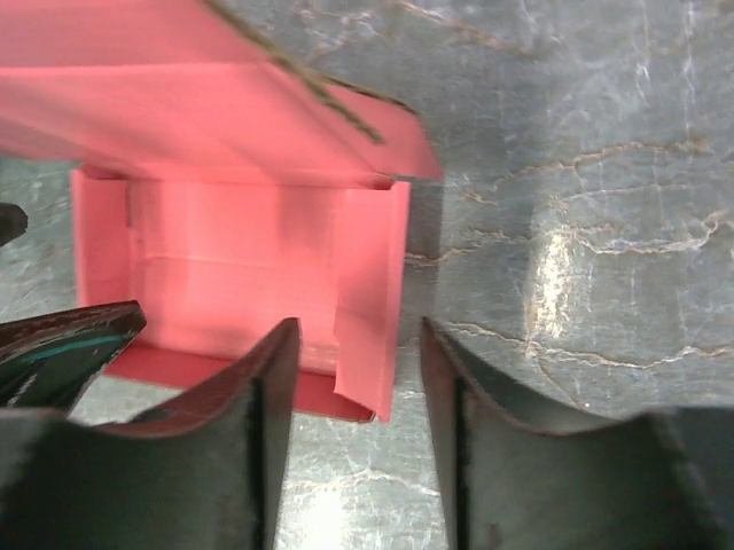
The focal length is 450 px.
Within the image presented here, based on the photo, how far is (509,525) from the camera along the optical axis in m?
0.068

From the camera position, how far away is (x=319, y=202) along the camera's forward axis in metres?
0.171

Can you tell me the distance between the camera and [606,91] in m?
0.142

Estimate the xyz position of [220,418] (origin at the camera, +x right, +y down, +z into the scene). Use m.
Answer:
(-0.024, 0.023, 0.073)

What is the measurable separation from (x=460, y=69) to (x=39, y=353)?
15.7 cm

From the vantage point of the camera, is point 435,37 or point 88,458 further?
point 435,37

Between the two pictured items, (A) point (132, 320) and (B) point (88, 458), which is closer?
(B) point (88, 458)

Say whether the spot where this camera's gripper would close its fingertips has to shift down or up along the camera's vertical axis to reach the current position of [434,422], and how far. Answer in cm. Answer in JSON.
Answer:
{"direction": "down", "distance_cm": 2.3}

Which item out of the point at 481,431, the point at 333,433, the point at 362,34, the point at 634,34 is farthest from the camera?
the point at 333,433

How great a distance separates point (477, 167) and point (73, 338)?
14.1 centimetres

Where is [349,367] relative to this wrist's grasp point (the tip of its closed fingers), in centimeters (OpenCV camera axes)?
(-0.3, 1.4, 0.8)

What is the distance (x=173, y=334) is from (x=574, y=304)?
0.165 metres

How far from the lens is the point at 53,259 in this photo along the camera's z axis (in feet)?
0.701

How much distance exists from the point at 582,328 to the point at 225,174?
0.460ft

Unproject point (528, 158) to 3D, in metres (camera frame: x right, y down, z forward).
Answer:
(0.055, -0.040, 0.152)

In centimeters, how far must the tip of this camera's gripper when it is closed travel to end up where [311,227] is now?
4.8

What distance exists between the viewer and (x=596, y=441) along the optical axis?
42 mm

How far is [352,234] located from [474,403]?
0.082 m

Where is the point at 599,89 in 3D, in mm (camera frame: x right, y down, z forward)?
(75, -60, 143)

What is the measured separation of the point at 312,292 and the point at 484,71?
0.332ft

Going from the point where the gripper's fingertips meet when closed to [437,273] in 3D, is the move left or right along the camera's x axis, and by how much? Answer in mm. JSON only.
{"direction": "right", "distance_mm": 29}

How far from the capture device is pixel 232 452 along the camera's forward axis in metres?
0.074

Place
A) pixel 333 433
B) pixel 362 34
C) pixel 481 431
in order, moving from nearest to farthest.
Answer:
pixel 481 431
pixel 362 34
pixel 333 433

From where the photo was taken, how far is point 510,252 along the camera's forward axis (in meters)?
0.158

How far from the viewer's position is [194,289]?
193 millimetres

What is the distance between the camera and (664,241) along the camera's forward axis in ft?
0.474

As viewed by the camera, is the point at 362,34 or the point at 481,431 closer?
the point at 481,431
